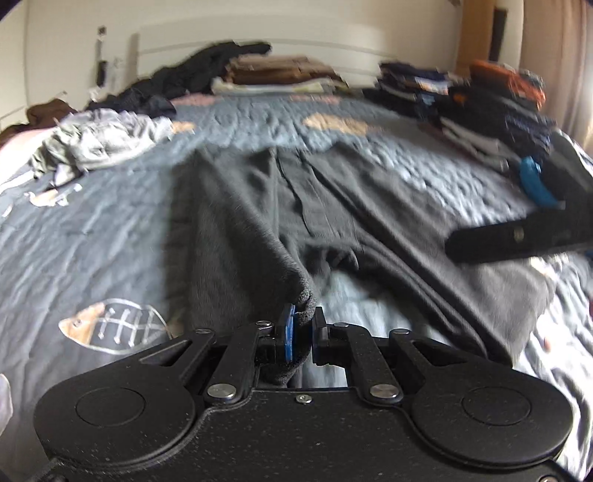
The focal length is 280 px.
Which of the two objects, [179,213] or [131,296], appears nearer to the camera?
[131,296]

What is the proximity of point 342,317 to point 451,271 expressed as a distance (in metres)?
0.135

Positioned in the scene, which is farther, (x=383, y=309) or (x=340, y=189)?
(x=340, y=189)

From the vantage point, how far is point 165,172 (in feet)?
1.340

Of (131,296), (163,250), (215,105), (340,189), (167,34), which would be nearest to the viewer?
(131,296)

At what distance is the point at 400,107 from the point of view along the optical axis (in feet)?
3.514

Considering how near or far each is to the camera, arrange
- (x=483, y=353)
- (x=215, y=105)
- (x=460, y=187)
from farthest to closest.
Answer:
1. (x=215, y=105)
2. (x=460, y=187)
3. (x=483, y=353)

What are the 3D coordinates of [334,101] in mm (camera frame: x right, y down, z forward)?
(137, -631, 1106)

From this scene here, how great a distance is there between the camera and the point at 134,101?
0.597 metres

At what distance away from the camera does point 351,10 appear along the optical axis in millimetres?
1300

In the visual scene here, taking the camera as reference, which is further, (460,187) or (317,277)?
(460,187)

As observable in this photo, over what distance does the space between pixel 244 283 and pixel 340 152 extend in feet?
1.171

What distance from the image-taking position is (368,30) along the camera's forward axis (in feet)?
4.566

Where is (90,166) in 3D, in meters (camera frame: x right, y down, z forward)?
(-0.419, -0.154, 0.410)

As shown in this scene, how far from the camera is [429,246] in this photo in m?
0.296

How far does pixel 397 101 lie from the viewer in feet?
3.576

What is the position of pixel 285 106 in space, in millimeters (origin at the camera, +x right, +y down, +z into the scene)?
(-66, -497, 914)

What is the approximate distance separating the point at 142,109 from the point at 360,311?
29.65 inches

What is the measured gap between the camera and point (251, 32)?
128.2cm

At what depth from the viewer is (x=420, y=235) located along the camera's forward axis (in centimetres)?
31.0

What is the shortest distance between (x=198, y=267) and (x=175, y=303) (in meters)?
0.040

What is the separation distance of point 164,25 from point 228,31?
0.421 metres

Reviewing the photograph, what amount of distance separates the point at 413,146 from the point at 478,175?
185 millimetres
